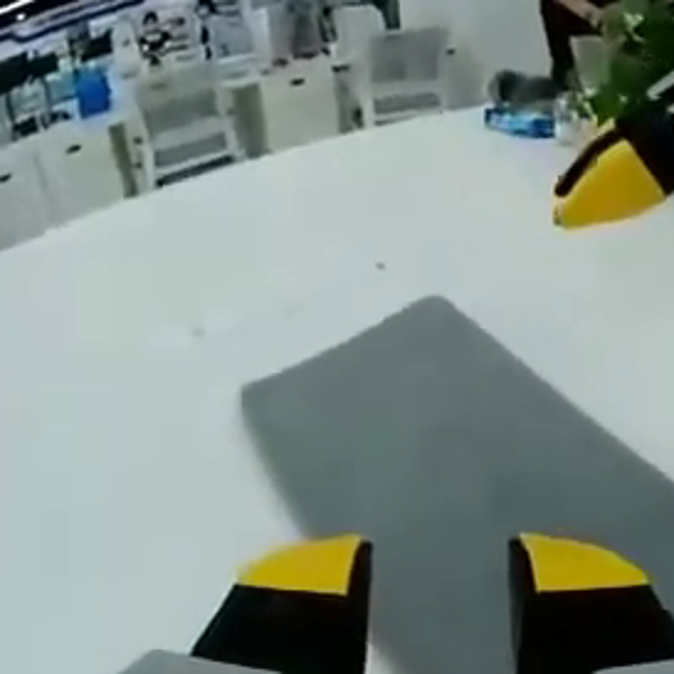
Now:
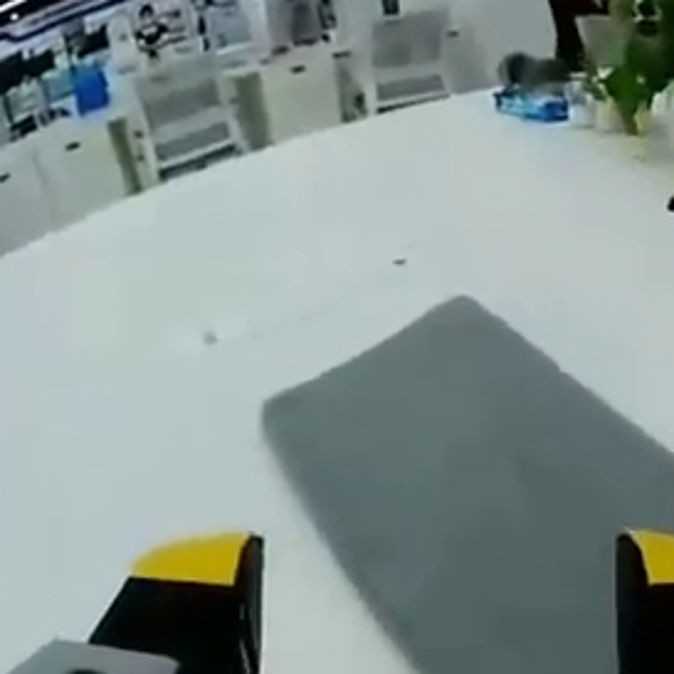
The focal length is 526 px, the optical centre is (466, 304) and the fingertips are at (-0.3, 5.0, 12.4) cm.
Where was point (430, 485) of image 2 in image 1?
[393, 469]
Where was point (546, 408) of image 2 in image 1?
[507, 402]
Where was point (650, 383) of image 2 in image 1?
[610, 380]
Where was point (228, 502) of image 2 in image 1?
[210, 491]
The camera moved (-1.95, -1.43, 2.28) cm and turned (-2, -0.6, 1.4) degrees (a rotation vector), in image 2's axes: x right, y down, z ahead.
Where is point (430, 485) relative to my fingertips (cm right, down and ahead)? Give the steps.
In image 1: (393, 469)
Lens distortion: small
With the camera's turn undone = (393, 469) rotated by (2, 0.6, -1.4) degrees = (403, 450)
Parallax in y = 450 - 485 = -35 px
Pixels from centre = 450 - 304 = 146 px
Depth = (focal length × move down - pixels from centre × move ahead) / parallax = (526 × (-1.43) - 146 × 2.28) / (-35) = (-752.18 - 332.88) / (-35) = -1085.06 / (-35) = 31.0 cm
Right of the camera ≈ -2.2 cm
Down from the camera ≈ 11.1 cm
Offset = (right, down, depth) - fingertips = (-2.2, 11.1, 31.0) - (-0.3, 5.0, 12.4) = (-1.9, 6.1, 18.6) cm
Would closing now pinch that exact spot? no
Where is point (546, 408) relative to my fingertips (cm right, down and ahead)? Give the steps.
In image 1: (507, 402)
Lens distortion: small
With the camera's turn undone = (507, 402) rotated by (2, 0.6, -1.4) degrees = (514, 382)
Parallax in x = 514 - 546 = -32 px
Pixels from centre = 514 - 466 = 48 px
Depth = (focal length × move right - pixels from centre × move ahead) / parallax = (526 × (-1.95) - 48 × 2.28) / (-32) = (-1025.7 - 109.44) / (-32) = -1135.14 / (-32) = 35.5 cm
Right of the camera ≈ 5.5 cm
Down from the camera ≈ 7.2 cm
Offset = (right, down, depth) - fingertips = (5.5, 7.2, 35.5) - (-0.3, 5.0, 12.4) = (5.8, 2.2, 23.1) cm
Would closing now pinch that exact spot? no
